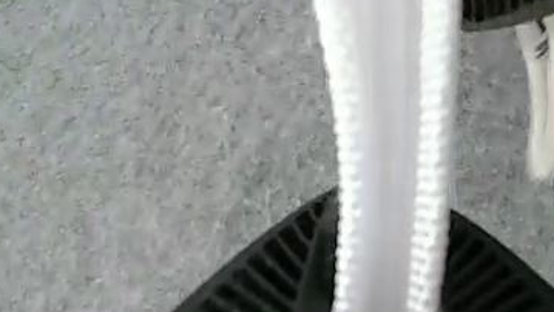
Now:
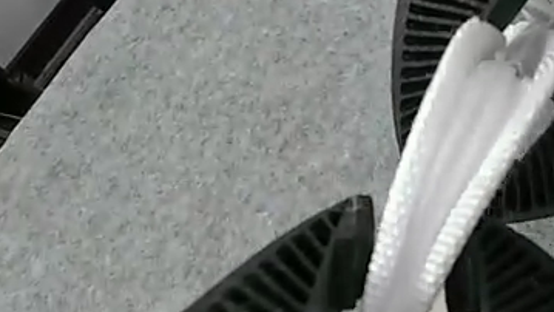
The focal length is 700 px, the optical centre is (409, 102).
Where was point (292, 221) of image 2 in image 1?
[250, 117]
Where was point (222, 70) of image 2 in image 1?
out of view
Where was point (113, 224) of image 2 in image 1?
[57, 120]
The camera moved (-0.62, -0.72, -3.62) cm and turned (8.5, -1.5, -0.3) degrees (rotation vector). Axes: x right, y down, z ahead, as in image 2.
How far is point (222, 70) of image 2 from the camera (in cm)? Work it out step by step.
Same point in image 1: out of view, so can't triangulate
Depth by eye ≈ 48.2 cm
